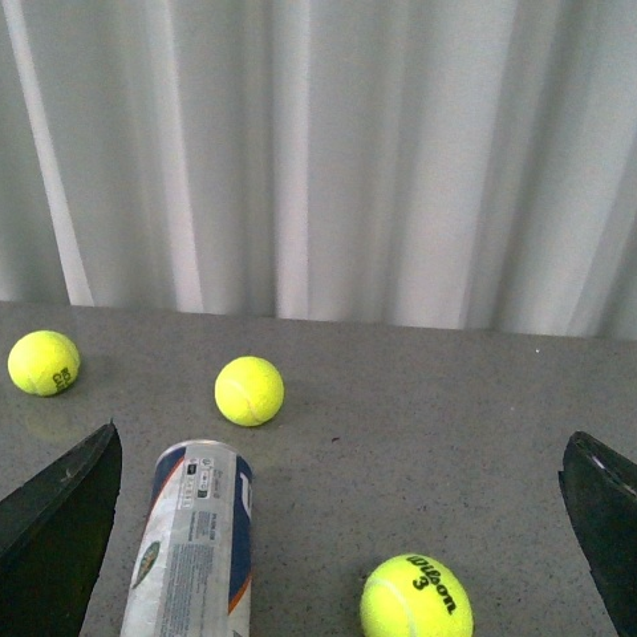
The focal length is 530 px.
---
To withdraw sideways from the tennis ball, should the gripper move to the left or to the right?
left

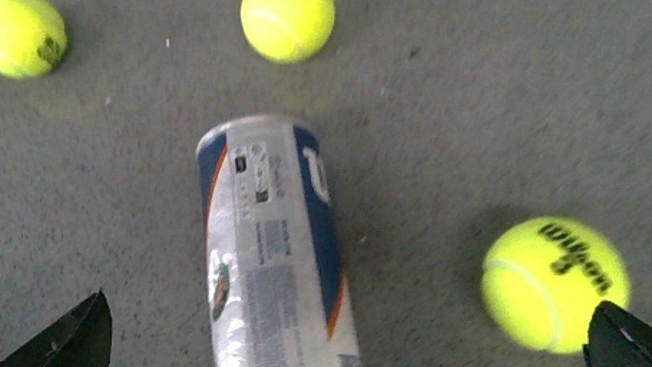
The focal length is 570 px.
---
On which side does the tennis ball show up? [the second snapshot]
right

